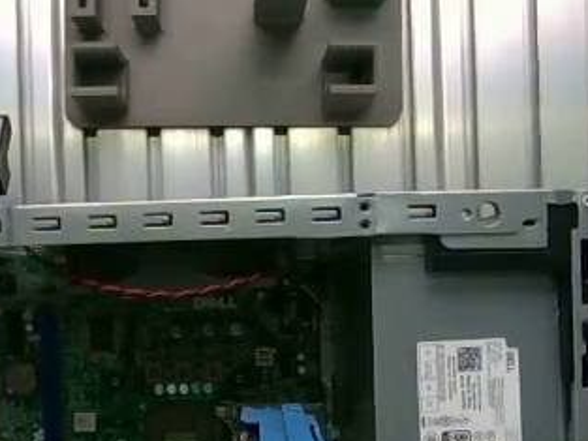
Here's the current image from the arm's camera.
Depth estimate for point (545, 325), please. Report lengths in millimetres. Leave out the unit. 311
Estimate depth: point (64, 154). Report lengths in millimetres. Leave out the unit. 466
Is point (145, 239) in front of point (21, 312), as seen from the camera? Yes.
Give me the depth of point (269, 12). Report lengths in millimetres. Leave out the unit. 452
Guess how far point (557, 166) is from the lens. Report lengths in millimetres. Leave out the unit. 484
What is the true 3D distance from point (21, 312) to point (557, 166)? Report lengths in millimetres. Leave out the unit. 344
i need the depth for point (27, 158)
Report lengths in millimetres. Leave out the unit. 464
